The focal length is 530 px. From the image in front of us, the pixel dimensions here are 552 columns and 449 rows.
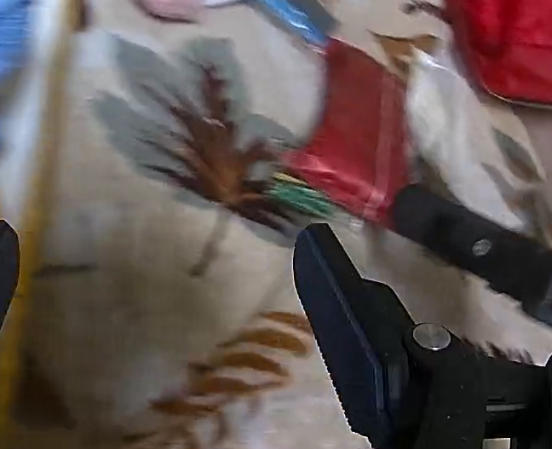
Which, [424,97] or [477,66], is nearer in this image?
[424,97]

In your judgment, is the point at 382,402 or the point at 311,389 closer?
the point at 382,402

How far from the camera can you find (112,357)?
0.714 ft

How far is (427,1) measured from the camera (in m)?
0.548

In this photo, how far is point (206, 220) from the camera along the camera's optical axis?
10.78 inches

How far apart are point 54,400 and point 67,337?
1.12 inches

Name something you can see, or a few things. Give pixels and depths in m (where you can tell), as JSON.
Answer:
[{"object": "yellow-rimmed clear bag", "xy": [41, 94]}, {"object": "leaf-print blanket", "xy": [186, 400], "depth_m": 0.218}, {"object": "red flat packet", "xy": [357, 135], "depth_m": 0.329}]

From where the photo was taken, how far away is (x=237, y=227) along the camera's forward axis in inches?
11.17

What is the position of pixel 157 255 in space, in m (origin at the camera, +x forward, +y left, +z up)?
(0.248, 0.056, -0.015)

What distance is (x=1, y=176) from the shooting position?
0.210m

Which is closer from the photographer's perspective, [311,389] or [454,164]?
[311,389]

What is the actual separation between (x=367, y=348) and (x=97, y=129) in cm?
21.0

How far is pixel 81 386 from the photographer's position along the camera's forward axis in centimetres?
20.5

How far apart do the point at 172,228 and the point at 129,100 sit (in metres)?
0.076

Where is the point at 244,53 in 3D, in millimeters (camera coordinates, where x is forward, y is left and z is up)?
(346, 20, 117)

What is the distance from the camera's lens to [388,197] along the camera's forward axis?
322mm

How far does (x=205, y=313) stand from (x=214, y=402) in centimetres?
5.2

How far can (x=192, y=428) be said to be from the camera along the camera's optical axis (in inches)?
7.80
